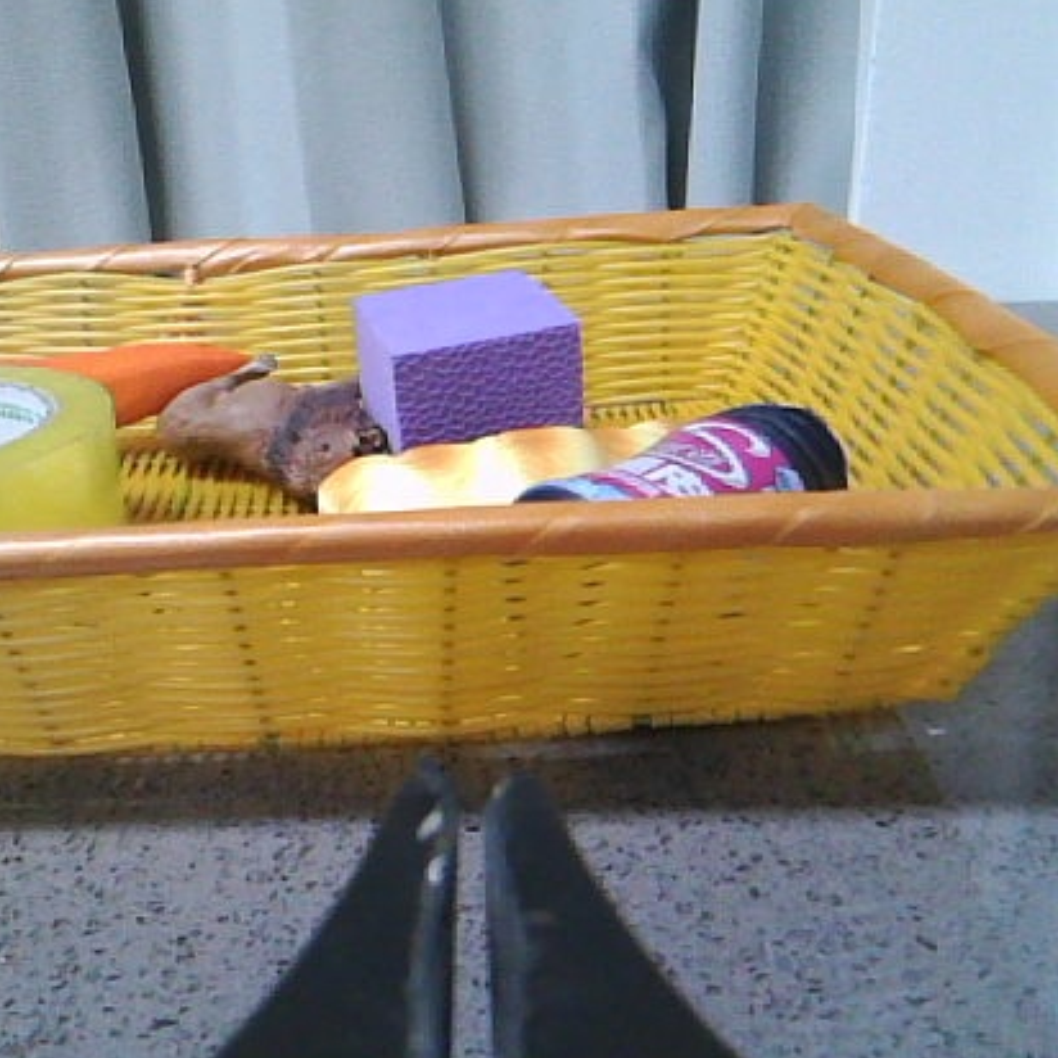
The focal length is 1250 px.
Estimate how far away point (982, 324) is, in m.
0.315
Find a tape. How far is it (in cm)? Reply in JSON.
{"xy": [47, 450], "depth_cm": 32.5}
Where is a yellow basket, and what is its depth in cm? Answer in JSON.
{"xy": [234, 617], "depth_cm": 24.2}
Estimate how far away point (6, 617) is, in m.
0.241
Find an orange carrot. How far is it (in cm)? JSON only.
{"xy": [145, 373], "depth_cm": 44.4}
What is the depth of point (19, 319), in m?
0.486
